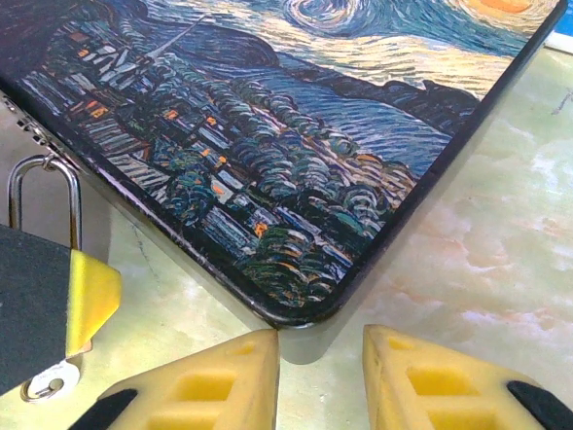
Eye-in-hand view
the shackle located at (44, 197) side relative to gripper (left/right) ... left
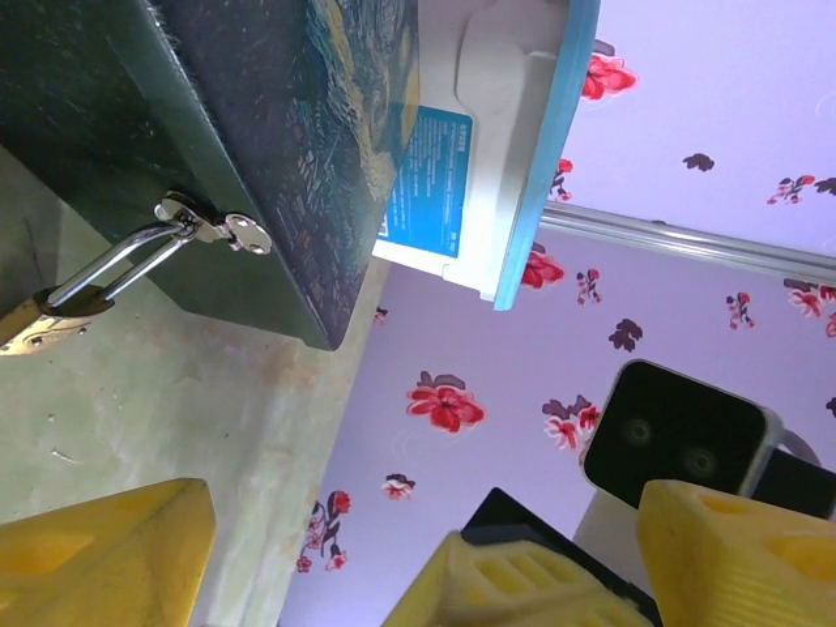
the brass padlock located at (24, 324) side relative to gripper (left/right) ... left
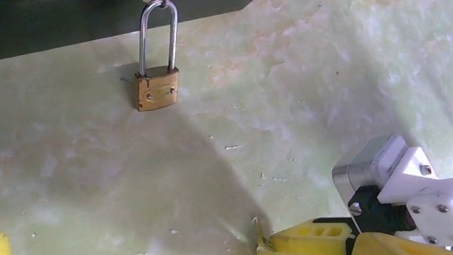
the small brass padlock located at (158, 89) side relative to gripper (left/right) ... left
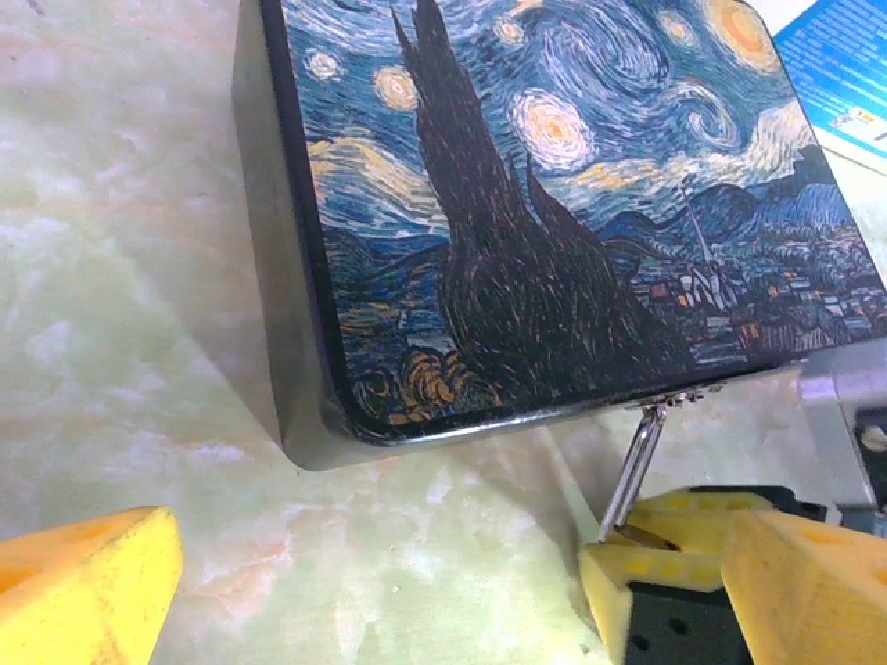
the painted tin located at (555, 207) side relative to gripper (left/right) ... right
